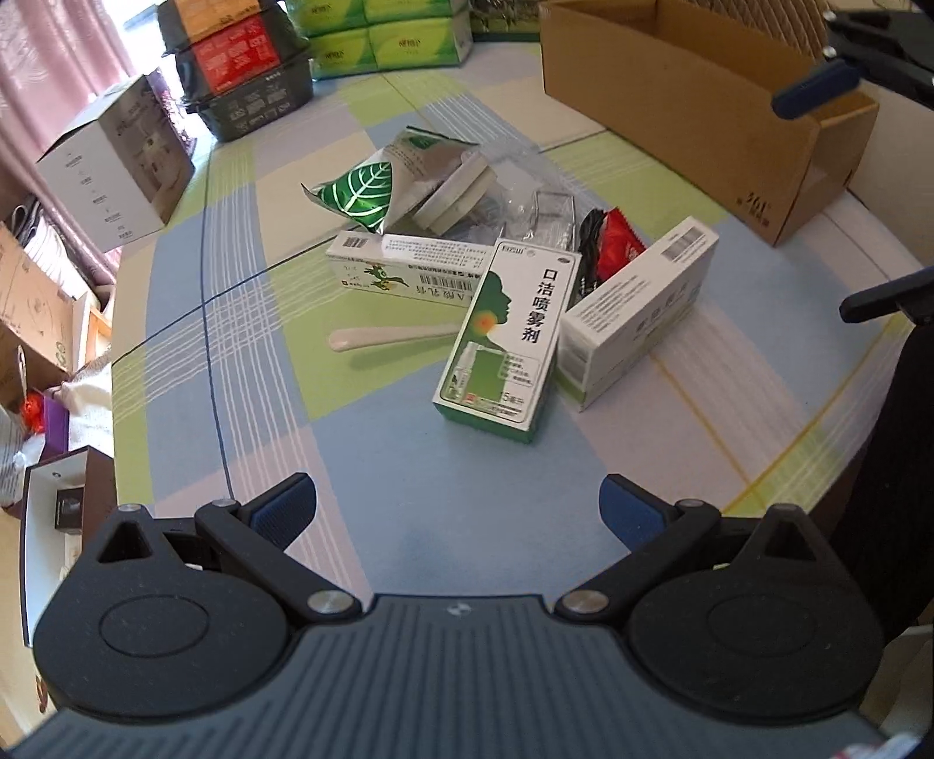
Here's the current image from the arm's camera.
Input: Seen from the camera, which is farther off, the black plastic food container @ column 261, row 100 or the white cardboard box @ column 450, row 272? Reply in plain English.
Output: The black plastic food container sits farther back.
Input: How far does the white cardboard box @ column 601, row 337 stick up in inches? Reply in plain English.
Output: It's 2.8in tall.
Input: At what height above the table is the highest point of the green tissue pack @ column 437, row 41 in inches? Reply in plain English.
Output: It reaches 2.9in.
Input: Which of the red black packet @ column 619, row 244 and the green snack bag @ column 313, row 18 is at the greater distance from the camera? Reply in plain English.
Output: the green snack bag
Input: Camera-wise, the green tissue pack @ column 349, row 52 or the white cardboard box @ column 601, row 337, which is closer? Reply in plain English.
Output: The white cardboard box is the nearer one.
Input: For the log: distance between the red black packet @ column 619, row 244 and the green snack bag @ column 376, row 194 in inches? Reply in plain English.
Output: It's about 7.2in.
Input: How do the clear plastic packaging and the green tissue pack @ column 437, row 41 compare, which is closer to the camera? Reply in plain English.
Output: The clear plastic packaging is nearer.
